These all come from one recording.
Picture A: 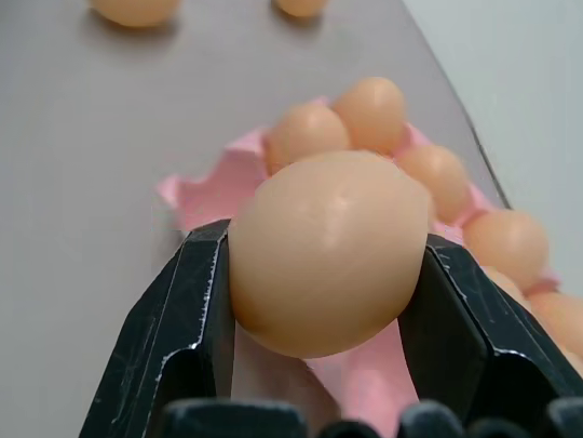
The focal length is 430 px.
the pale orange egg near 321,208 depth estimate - 79 mm
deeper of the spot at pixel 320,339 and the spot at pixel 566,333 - The spot at pixel 566,333
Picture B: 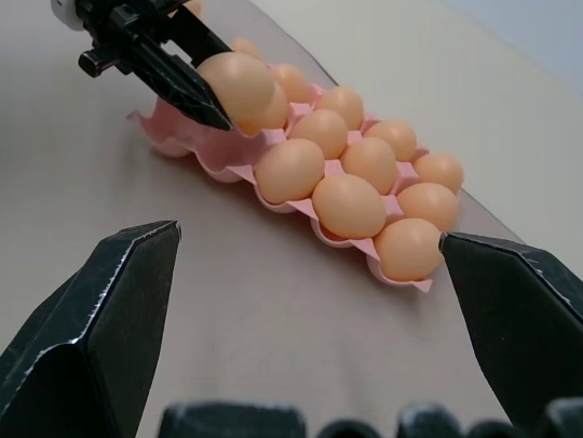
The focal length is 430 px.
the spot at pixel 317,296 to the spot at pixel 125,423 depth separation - 200 mm
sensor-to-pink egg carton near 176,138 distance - 286 mm
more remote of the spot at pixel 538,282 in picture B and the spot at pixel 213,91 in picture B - The spot at pixel 213,91 in picture B
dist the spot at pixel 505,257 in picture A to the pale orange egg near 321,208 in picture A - 154 mm
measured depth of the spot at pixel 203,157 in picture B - 283 mm
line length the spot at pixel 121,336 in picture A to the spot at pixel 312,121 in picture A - 138 mm
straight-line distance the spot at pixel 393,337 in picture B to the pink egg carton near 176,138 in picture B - 190 mm
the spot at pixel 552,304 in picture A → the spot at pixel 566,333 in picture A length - 15 mm
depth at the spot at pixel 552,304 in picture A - 201 mm
